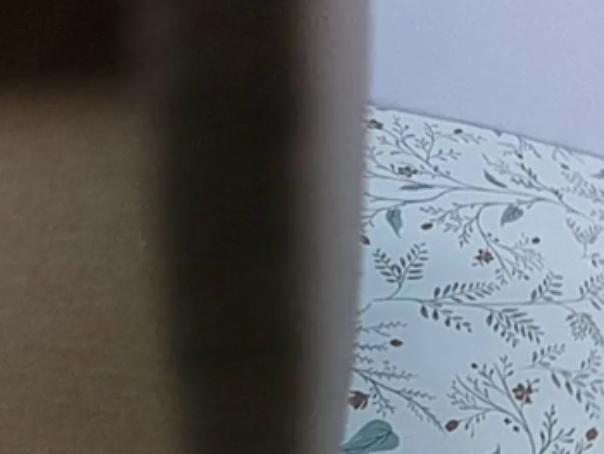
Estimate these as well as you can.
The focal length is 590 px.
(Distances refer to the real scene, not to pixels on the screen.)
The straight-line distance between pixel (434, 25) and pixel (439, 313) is 27.3 centimeters.
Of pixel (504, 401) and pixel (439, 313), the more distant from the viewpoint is pixel (439, 313).
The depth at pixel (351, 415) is 29.6 centimeters.
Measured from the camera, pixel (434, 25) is 49.4 centimeters away.
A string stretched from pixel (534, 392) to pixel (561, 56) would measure 31.2 centimeters.
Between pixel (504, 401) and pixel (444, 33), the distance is 32.9 centimeters.
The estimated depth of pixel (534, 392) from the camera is 31.1 centimeters.
